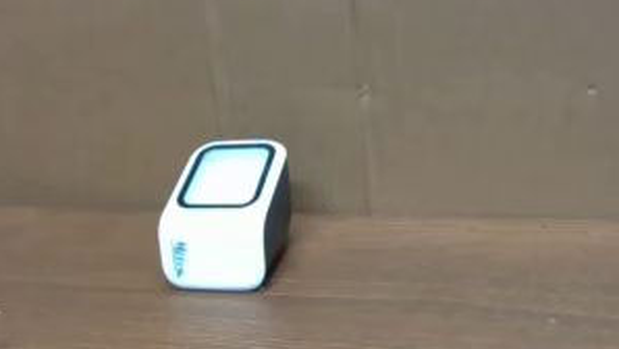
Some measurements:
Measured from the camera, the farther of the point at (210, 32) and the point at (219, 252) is the point at (210, 32).
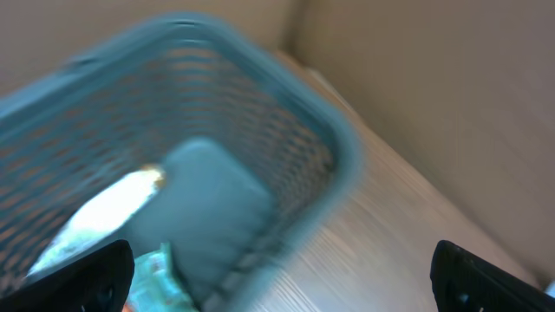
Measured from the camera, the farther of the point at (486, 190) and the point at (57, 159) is the point at (486, 190).
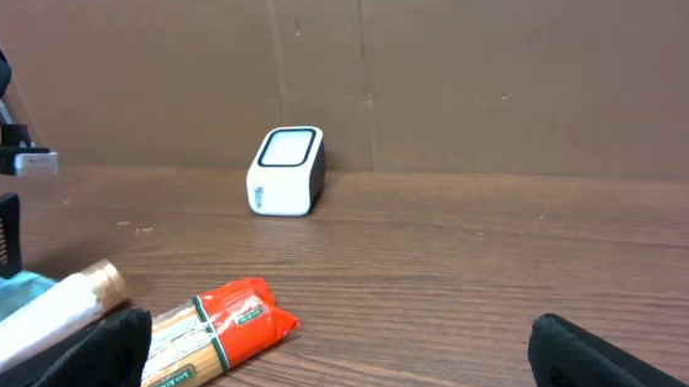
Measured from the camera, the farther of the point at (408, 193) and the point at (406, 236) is the point at (408, 193).
